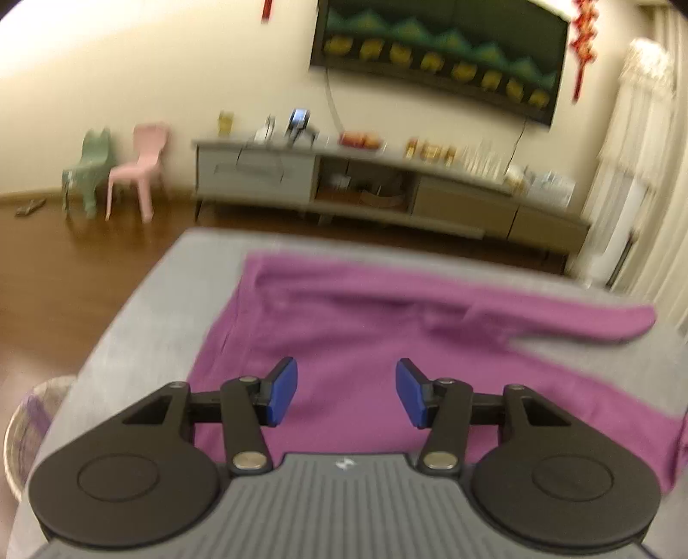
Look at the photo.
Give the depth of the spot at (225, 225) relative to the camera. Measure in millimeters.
It's roughly 1585 mm from the lens.
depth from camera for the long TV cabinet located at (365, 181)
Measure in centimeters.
Around 167 cm.
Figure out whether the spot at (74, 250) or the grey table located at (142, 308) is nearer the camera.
The grey table located at (142, 308) is in front.
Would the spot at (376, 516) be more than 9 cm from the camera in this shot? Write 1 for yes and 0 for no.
0
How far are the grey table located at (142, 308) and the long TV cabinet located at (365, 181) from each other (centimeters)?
It comes to 151 cm.
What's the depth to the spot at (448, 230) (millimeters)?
Its depth is about 1585 mm.
